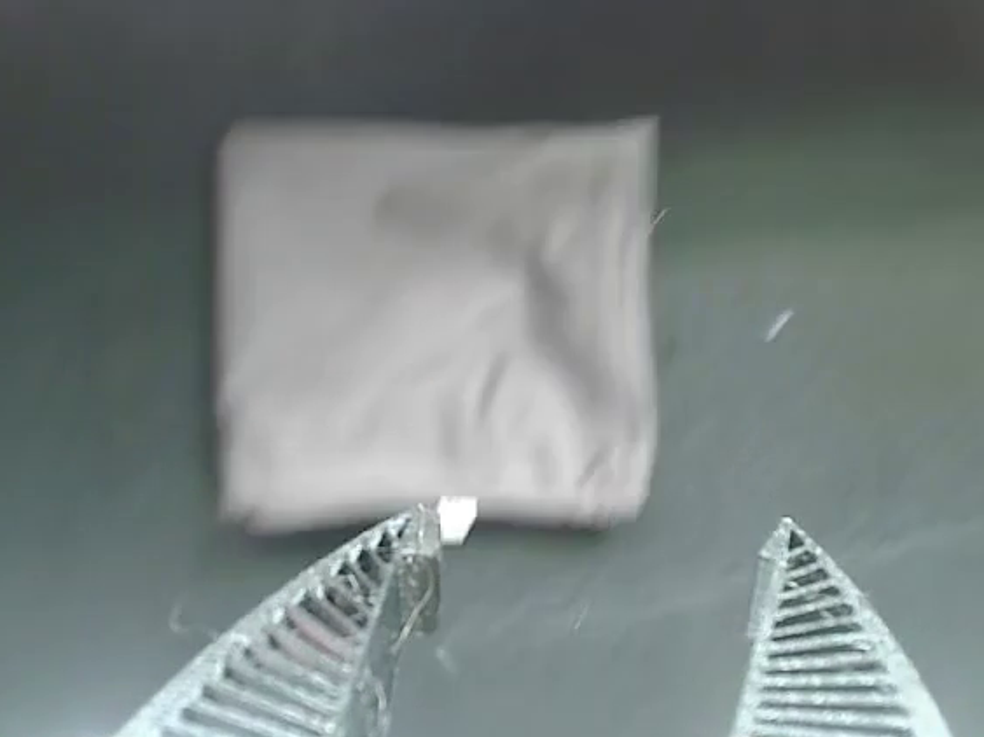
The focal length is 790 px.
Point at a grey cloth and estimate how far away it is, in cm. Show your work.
Location: (436, 309)
Opposite edges: (217, 326), (648, 324)
Apparent size = sqrt((648 - 217)^2 + (326 - 324)^2) = 431 px
Real size ≈ 17.2 cm
Depth = focal length * real size / apparent size = 790 * 17.2 / 431 = 31.5 cm
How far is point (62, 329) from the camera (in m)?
0.316
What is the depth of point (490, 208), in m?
0.320
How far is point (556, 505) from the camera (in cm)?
30.3
